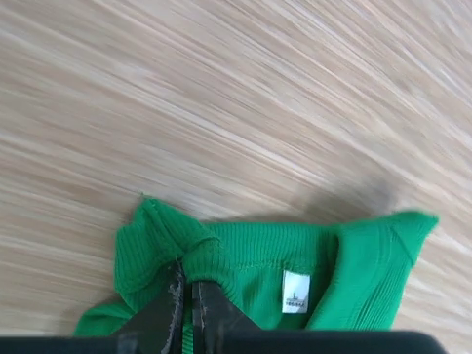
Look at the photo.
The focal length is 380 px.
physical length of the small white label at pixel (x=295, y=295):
19 millimetres
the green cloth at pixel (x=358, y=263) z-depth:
171 millimetres
